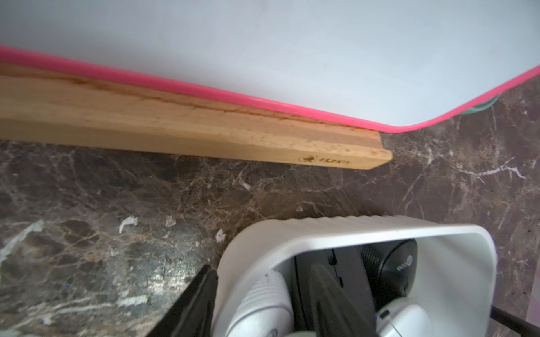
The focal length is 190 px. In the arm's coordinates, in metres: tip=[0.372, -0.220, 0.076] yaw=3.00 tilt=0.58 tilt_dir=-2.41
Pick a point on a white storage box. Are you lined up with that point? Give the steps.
White storage box: at (456, 268)
Going straight down, the gripper lands at: (237, 236)
Error right in the image ≈ 0.198 m
Error up in the image ≈ -0.042 m
Image right, in the arm's axes = (cos(yaw), sin(yaw)) = (cos(3.00), sin(3.00)) = (-0.990, 0.141)
Image up, in the arm's axes = (-sin(yaw), cos(yaw)) = (-0.141, -0.990)
Move = error right × image right + error up × image up = 0.198 × (-0.990, 0.141) + (-0.042) × (-0.141, -0.990) = (-0.190, 0.069) m
Goal = tip + move = (0.372, -0.220) + (-0.190, 0.069) = (0.182, -0.151) m
Length of the move = √((-0.190)² + 0.069²) = 0.202 m
Lined up (within 0.02 m)? 0.202 ≥ 0.02, so no
